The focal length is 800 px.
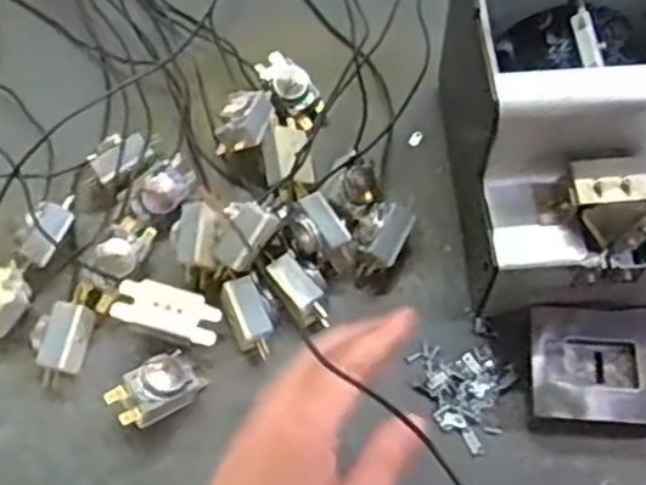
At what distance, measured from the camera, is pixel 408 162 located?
1.821ft

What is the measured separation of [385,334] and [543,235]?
11.7 centimetres

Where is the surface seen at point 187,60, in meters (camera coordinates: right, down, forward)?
(-0.093, -0.127, 0.551)

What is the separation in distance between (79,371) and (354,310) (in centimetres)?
16.7

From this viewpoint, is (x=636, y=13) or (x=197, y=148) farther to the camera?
(x=197, y=148)

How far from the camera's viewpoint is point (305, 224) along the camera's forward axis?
1.583ft

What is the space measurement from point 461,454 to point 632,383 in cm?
10.4

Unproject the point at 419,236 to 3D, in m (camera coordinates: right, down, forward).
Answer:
(0.063, -0.005, 0.523)

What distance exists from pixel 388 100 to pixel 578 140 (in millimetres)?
173

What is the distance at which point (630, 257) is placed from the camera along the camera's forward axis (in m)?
0.435

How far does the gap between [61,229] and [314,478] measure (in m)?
0.247

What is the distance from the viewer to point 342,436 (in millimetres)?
361

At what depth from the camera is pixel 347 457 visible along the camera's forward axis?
35.8 cm

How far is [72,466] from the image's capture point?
1.544 feet

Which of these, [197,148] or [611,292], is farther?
[197,148]

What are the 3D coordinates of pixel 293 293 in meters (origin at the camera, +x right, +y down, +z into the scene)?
(-0.017, 0.029, 0.476)

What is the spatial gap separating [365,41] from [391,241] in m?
0.158

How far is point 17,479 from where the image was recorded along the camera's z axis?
18.38 inches

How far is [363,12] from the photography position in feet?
1.887

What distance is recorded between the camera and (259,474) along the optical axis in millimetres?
350
